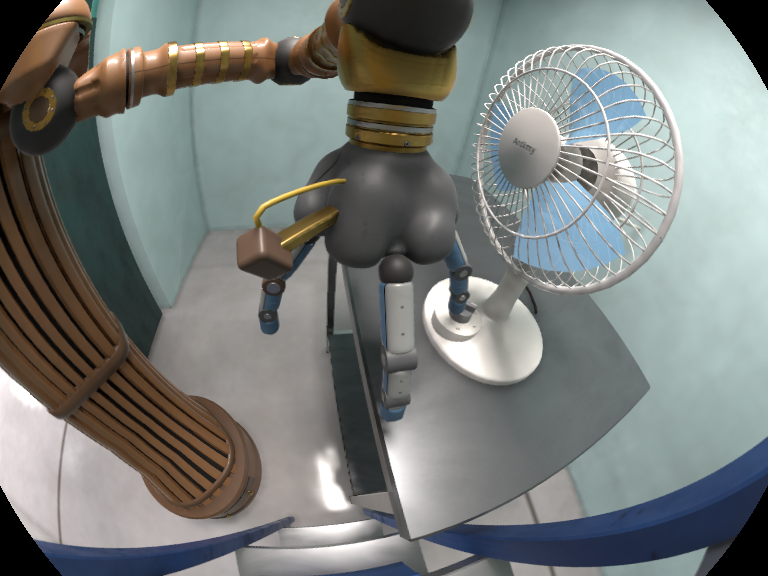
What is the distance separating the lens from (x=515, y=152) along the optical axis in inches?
7.74

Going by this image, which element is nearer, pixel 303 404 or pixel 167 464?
pixel 167 464

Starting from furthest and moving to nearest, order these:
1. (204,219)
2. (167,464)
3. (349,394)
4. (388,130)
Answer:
1. (204,219)
2. (349,394)
3. (167,464)
4. (388,130)

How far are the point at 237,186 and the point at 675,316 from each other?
10.703ft

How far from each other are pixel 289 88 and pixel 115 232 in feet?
5.470

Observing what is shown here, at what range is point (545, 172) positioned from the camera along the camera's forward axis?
16.9cm

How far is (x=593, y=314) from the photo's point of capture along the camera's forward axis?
1.542 feet

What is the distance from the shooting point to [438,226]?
156 millimetres

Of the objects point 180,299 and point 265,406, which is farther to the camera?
point 180,299

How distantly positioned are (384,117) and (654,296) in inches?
57.25

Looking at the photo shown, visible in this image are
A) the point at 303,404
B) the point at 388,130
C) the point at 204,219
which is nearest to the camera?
the point at 388,130

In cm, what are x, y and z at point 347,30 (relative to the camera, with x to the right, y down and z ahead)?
(-2.0, -14.2, 9.2)

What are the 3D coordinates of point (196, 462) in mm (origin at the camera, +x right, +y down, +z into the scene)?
(-706, 657, 641)

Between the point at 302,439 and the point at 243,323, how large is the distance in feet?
2.927

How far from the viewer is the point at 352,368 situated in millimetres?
1318

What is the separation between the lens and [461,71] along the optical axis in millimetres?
1716

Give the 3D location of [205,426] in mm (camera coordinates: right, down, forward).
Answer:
(-700, 543, 750)

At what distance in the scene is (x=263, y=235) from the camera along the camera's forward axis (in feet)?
0.345

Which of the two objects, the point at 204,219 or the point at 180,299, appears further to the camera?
the point at 204,219

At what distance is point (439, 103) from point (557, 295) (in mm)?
2240

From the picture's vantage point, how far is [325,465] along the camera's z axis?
3.555ft

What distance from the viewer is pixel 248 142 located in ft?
5.952

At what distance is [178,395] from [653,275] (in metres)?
2.096
